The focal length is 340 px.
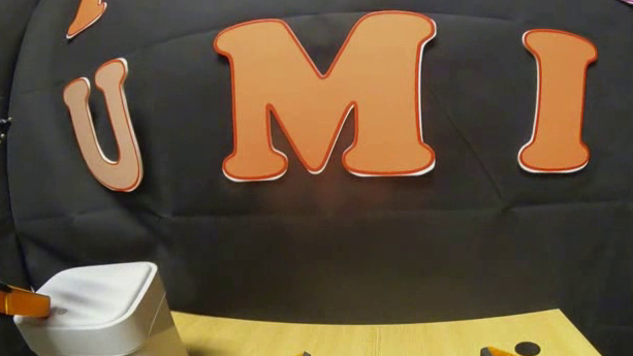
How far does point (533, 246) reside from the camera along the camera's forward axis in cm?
66.5

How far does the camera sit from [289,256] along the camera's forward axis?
0.745 m

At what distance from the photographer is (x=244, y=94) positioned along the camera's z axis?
65.8cm

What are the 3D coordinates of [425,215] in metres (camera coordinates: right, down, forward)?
(0.231, 0.088, 0.680)

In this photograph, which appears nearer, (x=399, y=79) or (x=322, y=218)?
(x=399, y=79)

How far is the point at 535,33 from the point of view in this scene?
0.546 meters

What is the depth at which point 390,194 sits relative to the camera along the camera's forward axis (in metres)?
0.678

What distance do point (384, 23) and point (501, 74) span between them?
26.4cm

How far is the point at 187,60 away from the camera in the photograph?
65.9 cm

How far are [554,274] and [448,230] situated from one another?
1.159 ft

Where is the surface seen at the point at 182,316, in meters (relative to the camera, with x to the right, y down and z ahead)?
(-0.428, 0.449, 0.880)

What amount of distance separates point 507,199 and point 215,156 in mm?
646

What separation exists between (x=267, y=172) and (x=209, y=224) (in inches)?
8.28

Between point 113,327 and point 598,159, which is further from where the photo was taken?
point 598,159

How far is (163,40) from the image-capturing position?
2.149 ft

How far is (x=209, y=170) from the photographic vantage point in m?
0.719
